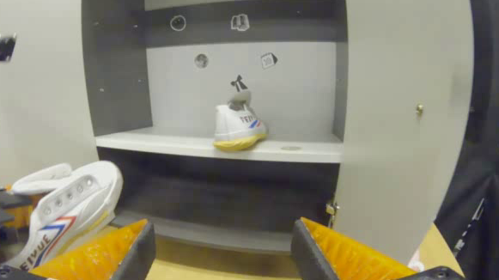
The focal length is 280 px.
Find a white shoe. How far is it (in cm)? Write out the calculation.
Location: (241, 129)
Edges: (215, 134), (255, 114)
Size in the image = √((255 - 215)² + (134 - 114)²) = 45 px
Physical size ≈ 6.9 cm
Distance from the camera = focal length × physical size / size in the image = 280 × 6.9 / 45 = 42.9 cm
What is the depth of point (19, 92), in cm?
31.5
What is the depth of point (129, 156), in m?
0.622
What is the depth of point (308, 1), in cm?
54.2
